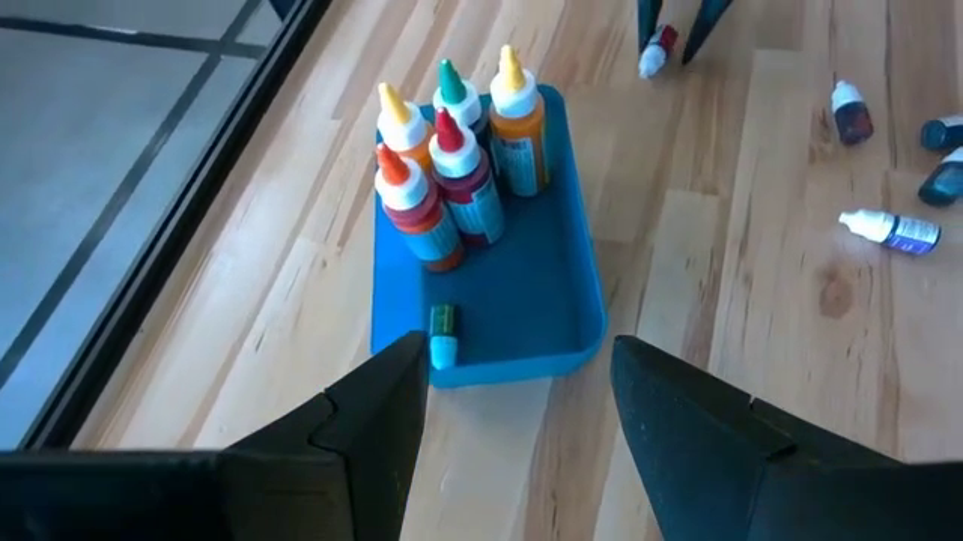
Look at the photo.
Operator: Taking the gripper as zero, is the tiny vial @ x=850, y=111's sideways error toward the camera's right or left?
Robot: right
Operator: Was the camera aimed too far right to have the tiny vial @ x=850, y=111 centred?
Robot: no
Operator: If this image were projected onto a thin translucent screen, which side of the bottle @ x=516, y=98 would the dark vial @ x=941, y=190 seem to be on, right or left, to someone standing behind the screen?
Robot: left
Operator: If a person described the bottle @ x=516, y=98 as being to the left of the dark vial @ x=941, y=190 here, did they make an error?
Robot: no
